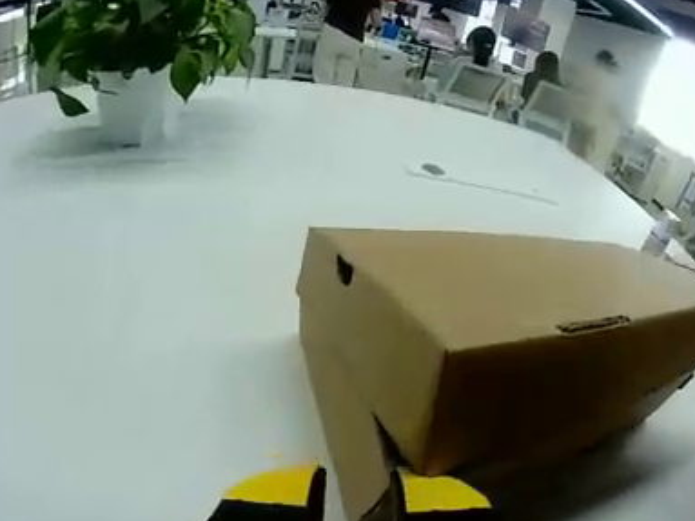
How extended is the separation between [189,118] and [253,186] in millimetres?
307

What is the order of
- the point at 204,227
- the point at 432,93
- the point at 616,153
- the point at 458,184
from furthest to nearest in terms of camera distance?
the point at 616,153 > the point at 432,93 > the point at 458,184 > the point at 204,227

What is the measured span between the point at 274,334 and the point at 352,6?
2.69m

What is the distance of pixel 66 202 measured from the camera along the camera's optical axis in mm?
369

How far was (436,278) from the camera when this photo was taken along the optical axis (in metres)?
0.13

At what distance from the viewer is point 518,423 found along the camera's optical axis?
0.10 meters

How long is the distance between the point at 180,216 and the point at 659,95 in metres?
5.25

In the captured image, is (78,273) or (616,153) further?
(616,153)

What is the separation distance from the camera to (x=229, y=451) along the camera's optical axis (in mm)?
195

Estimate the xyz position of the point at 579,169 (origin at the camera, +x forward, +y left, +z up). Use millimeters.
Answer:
(903, -640, 264)

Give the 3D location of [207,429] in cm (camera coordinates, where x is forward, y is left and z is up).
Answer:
(20.4, 8.5, -10.0)

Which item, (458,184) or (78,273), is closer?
(78,273)

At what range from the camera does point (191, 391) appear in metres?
0.22

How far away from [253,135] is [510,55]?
3.41 metres

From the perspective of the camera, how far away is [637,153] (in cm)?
324.8

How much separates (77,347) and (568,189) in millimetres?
855

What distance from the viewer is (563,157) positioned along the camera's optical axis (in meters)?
0.96

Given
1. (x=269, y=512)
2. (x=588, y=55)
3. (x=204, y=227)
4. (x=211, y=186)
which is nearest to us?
(x=269, y=512)

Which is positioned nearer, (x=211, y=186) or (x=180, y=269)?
(x=180, y=269)

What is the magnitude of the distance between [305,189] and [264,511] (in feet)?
1.38

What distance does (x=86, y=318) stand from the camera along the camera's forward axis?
0.25 meters

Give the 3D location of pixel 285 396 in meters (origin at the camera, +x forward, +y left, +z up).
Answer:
(0.233, 0.040, -0.087)

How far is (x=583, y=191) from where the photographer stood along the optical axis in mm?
735
